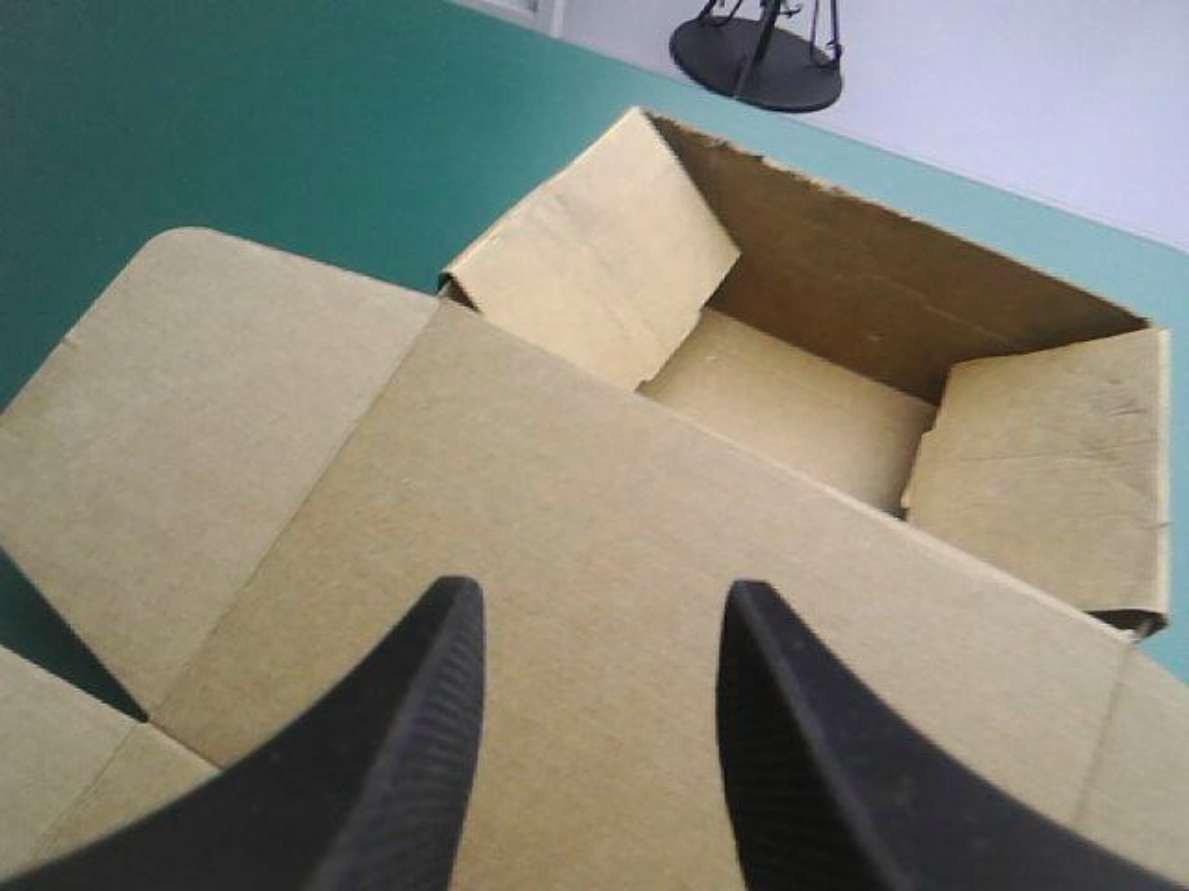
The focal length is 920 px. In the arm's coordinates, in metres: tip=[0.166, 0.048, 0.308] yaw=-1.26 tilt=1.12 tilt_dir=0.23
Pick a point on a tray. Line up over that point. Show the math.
Tray: at (818, 355)
Going straight down, the gripper lands: below the image
Error right in the image ≈ 0.167 m
Error up in the image ≈ 0.319 m
Image right, in the arm's axes = (cos(yaw), sin(yaw)) = (cos(-1.26), sin(-1.26)) = (0.306, -0.952)
Image up, in the arm's axes = (-sin(yaw), cos(yaw)) = (0.952, 0.306)
Move = error right × image right + error up × image up = 0.167 × (0.306, -0.952) + 0.319 × (0.952, 0.306) = (0.355, -0.061) m
Goal = tip + move = (0.166, 0.048) + (0.355, -0.061) = (0.521, -0.013) m
Length of the move = √(0.355² + (-0.061)²) = 0.360 m
Lined up before moving (within 0.02 m)? 0.360 ≥ 0.02, so no
